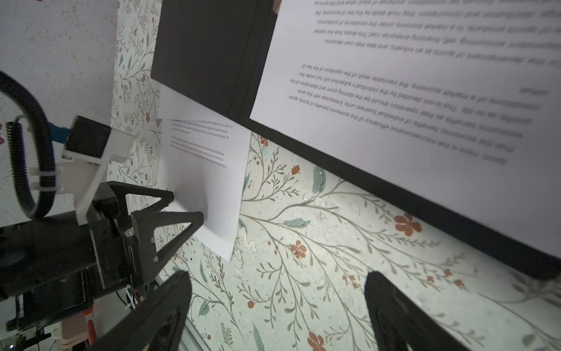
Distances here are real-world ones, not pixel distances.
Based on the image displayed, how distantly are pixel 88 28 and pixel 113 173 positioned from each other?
34.3 centimetres

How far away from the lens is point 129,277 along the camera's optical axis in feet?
0.628

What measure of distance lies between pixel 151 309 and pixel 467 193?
0.512 ft

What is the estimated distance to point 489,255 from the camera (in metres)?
0.102

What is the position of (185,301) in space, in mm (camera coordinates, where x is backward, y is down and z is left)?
(-92, 57, 44)

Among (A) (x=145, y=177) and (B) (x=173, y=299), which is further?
(A) (x=145, y=177)

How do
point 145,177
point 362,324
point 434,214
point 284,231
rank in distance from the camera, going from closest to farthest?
1. point 434,214
2. point 362,324
3. point 284,231
4. point 145,177

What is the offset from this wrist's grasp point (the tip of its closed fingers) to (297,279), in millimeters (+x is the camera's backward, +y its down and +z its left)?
(-81, 41, -17)

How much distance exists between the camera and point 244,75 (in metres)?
0.209

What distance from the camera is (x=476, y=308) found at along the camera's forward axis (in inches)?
4.21

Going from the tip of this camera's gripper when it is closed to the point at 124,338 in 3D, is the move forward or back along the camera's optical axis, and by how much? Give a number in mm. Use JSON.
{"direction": "back", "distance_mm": 37}

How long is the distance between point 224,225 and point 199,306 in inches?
5.03

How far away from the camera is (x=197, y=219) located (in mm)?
237

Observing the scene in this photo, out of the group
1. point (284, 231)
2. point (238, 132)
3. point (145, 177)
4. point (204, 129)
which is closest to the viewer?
point (284, 231)

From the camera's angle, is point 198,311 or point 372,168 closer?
point 372,168

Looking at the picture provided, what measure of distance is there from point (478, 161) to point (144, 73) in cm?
48.4

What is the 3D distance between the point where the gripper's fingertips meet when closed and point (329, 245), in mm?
75

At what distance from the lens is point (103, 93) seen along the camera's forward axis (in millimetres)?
537

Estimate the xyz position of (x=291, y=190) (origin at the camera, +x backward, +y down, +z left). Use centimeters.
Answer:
(-17.8, 1.6, -1.1)

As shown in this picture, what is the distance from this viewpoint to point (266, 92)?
0.191m

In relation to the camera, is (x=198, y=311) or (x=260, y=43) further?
(x=198, y=311)

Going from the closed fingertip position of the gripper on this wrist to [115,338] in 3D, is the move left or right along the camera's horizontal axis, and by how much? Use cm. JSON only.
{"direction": "left", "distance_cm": 4.7}

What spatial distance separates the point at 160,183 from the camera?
1.105 ft

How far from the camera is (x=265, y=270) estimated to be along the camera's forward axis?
198 mm

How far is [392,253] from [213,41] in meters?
0.276

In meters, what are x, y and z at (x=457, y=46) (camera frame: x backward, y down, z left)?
(-0.109, -0.065, -0.099)

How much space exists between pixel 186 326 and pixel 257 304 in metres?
0.170
